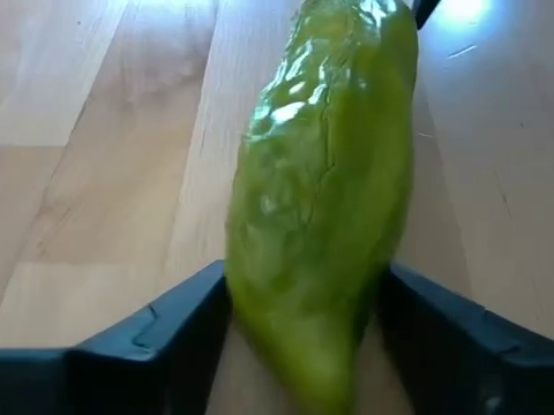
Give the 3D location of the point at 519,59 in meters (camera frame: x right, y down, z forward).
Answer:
(0.105, -0.064, 0.162)

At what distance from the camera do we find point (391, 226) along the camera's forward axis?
0.094 m

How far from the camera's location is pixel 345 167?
0.287ft

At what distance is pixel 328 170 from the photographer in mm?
86

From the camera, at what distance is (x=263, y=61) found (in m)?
0.163

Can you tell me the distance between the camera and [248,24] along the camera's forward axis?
0.580 ft

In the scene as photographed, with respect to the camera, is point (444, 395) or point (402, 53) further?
point (402, 53)

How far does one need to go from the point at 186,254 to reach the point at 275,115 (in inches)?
2.03

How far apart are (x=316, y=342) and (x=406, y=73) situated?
8.0 centimetres

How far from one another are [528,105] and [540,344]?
0.121 meters

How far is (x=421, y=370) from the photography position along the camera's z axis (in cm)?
8.0

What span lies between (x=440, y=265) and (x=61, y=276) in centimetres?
11.6

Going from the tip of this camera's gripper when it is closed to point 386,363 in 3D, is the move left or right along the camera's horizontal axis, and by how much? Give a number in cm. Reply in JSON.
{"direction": "right", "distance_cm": 2.0}

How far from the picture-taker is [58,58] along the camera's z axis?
167 millimetres

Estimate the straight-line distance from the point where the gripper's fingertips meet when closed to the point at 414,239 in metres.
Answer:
0.037

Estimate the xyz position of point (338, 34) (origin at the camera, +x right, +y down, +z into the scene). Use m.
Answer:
(0.017, -0.048, 0.103)

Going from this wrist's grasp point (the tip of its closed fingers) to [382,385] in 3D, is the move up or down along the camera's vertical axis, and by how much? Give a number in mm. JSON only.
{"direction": "down", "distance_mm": 26}

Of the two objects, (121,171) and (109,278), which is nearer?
(109,278)

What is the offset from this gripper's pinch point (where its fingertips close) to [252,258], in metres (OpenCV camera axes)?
(-0.015, -0.009, -0.024)

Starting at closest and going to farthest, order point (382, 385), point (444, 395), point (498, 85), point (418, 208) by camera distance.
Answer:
1. point (444, 395)
2. point (382, 385)
3. point (418, 208)
4. point (498, 85)

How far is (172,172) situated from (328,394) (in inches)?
3.52

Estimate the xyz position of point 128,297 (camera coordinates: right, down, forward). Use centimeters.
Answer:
(-4.4, 2.7, 10.9)

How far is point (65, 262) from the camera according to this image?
0.115 meters

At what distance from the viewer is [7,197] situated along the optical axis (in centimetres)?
12.8

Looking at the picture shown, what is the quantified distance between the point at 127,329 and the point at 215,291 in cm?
2.3

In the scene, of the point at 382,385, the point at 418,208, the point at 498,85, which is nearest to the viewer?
the point at 382,385

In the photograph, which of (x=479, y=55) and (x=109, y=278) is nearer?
(x=109, y=278)
